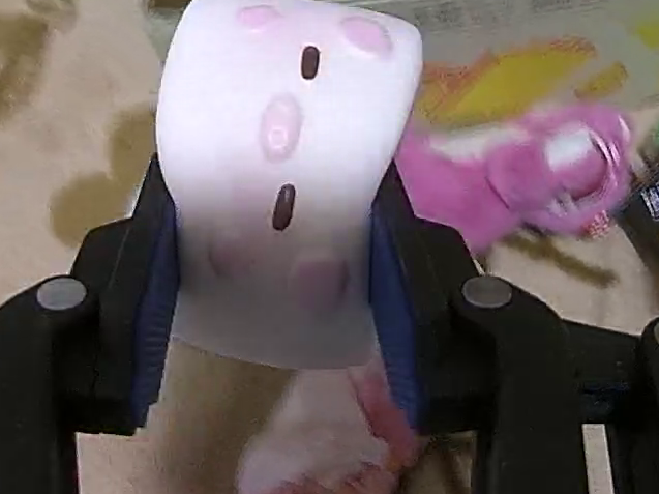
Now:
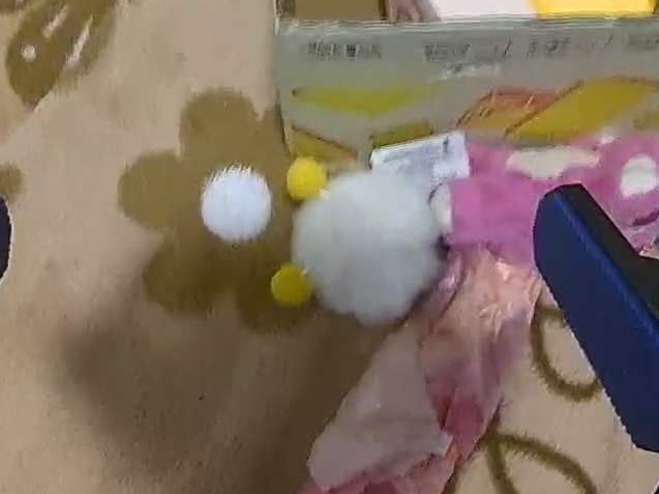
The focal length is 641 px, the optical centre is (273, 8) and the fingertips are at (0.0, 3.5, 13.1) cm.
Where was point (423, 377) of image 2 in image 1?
[349, 381]
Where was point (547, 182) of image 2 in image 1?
[469, 164]
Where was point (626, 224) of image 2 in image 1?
[562, 200]
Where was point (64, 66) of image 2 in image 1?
[4, 102]
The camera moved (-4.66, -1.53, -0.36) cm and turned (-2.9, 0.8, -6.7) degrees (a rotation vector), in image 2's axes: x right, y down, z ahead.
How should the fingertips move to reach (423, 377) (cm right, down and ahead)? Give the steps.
Match in image 1: (349, 381)
Lens distortion: too large to triangulate
Estimated depth ~ 20.7 cm
Right of the camera ~ 5.6 cm
Down from the camera ~ 13.9 cm
From the fingertips = (right, down, depth) - fingertips = (5.6, 13.9, 20.7) - (0.0, 3.5, 13.1) = (5.6, 10.4, 7.6) cm
Would the fingertips close on that exact spot? no
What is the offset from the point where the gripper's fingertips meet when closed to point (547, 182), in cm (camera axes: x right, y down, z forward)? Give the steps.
Match in image 1: (469, 164)
Lens distortion: too large to triangulate
Estimated depth ~ 23.3 cm
Right of the camera ~ 11.0 cm
Down from the camera ~ 7.0 cm
From the fingertips = (right, down, depth) - fingertips = (11.0, 7.0, 23.3) - (0.0, 3.5, 13.1) = (11.0, 3.5, 10.2) cm
Would the fingertips close on that exact spot? no
